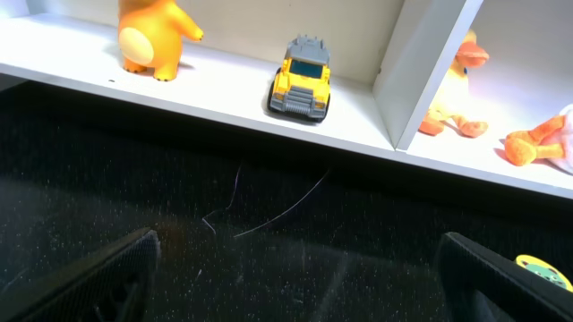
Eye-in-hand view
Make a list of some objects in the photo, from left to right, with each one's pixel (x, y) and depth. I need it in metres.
1. orange dinosaur figurine: [150, 32]; 0.289 m
2. yellow toy truck: [301, 87]; 0.270 m
3. orange dinosaur figurine: [452, 94]; 0.335 m
4. yellow green round object: [543, 269]; 0.305 m
5. orange dinosaur figurine: [552, 140]; 0.297 m

